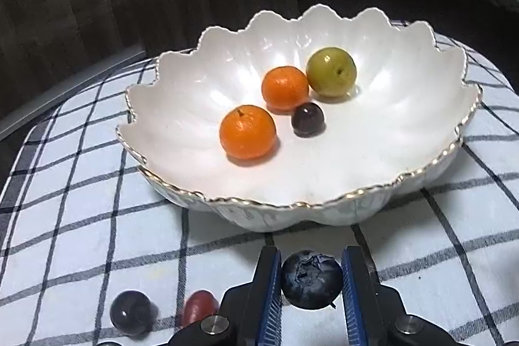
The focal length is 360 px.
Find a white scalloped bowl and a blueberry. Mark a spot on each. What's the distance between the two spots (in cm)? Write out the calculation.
White scalloped bowl: at (391, 137), depth ≈ 29.5 cm
Blueberry: at (313, 278), depth ≈ 11.2 cm
Difference in the image plane ≈ 8.9 cm
Depth difference = 29.5 − 11.2 = 18.3 cm
Distance = √(difference in the image plane² + depth difference²) = √(8.9² + 18.3²) = 20.3 cm
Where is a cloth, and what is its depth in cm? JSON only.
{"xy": [479, 257], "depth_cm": 21.0}
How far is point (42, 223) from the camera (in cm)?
25.5
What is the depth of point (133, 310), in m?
0.182
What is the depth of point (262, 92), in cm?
32.8
